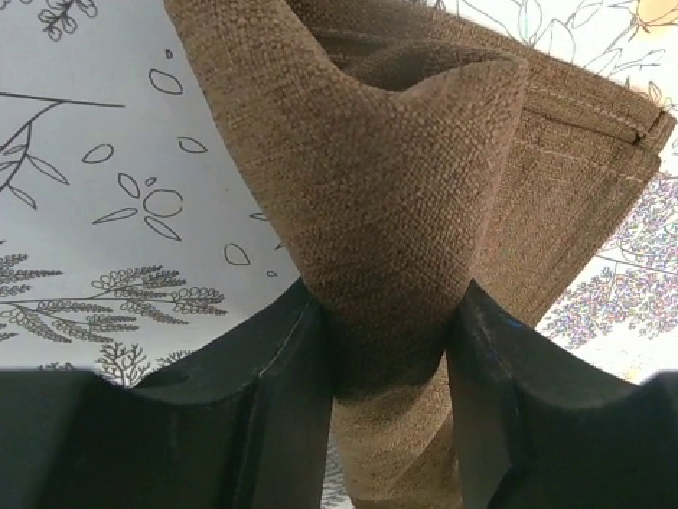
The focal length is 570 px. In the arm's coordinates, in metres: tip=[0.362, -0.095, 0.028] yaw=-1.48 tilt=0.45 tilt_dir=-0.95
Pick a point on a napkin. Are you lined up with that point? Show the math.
Napkin: at (421, 172)
Spot straight below the gripper: (374, 246)
Error right in the picture ≈ -0.002 m
Error up in the picture ≈ 0.046 m
Picture right, in the arm's axes = (cos(yaw), sin(yaw)) = (cos(-1.48), sin(-1.48)) = (0.091, -0.996)
Picture up, in the arm's axes = (-sin(yaw), cos(yaw)) = (0.996, 0.091)
Move = error right * picture right + error up * picture up = -0.002 * (0.091, -0.996) + 0.046 * (0.996, 0.091) = (0.046, 0.006) m
New position = tip + move = (0.362, -0.095) + (0.046, 0.006) = (0.408, -0.089) m
Distance to move = sqrt(0.046^2 + 0.006^2) = 0.046 m
Lined up (within 0.02 m)? 0.046 >= 0.02, so no
